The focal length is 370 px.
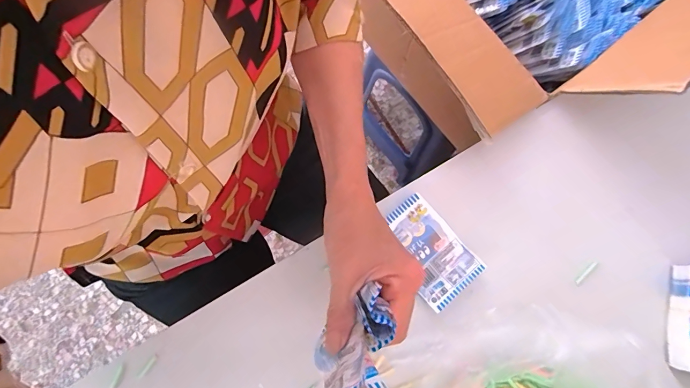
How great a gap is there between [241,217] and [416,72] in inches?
14.94

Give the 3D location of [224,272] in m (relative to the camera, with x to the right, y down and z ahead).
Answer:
(-0.190, 0.125, 0.592)

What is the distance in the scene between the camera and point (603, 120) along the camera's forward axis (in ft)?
1.52

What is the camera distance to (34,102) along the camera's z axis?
18.0 centimetres

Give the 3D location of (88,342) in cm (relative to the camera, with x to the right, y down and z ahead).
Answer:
(-67.7, 39.3, 100.1)

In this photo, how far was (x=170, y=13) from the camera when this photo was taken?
20.2 centimetres

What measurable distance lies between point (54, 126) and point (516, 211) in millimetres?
423

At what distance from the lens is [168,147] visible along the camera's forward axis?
23.8 centimetres

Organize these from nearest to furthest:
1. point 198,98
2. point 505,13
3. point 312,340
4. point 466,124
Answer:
point 198,98 < point 312,340 < point 505,13 < point 466,124

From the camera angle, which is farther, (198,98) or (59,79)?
(198,98)

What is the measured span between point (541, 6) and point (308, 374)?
49.9 cm

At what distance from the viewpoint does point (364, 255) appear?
0.872ft

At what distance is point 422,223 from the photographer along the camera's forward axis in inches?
15.27

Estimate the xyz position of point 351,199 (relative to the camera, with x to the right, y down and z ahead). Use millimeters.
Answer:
(6, 4, 281)

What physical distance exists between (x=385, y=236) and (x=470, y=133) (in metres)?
0.40

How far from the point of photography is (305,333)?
36.5 cm

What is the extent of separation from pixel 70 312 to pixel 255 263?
2.486 ft

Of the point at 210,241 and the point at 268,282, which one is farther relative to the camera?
the point at 210,241

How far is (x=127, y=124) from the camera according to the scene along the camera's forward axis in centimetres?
21.3

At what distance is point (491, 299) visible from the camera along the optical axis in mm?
388

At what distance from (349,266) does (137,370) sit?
0.24 m

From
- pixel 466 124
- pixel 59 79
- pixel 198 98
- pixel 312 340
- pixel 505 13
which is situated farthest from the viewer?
pixel 466 124
